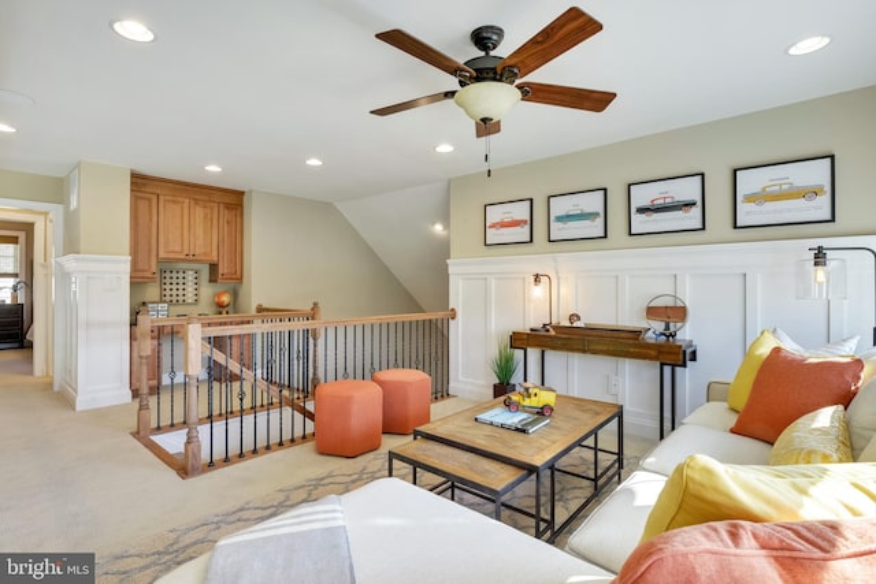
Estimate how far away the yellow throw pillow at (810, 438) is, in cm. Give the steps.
Edge pixels: (768, 458), (853, 458)
Real size: about 26.9 cm
Apparent size = 853 - 768 = 85 px
Focal length: about 420 px
Depth = focal length * real size / apparent size = 420 * 26.9 / 85 = 132.9 cm
